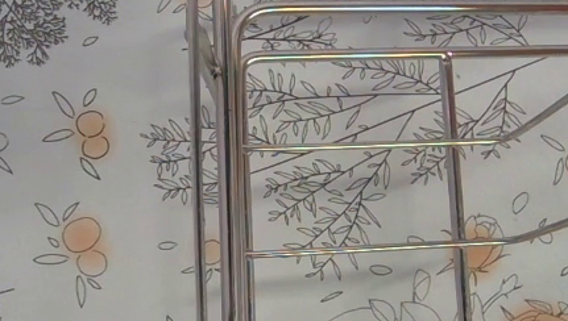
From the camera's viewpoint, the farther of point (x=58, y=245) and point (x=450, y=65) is point (x=450, y=65).
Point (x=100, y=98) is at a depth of 0.186 m.
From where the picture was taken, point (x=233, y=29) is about 0.198 m away.
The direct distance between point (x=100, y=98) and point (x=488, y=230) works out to 0.139 m.
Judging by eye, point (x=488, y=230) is 0.207 m from the camera.
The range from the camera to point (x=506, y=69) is 0.216 m.
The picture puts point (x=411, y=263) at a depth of 0.200 m.
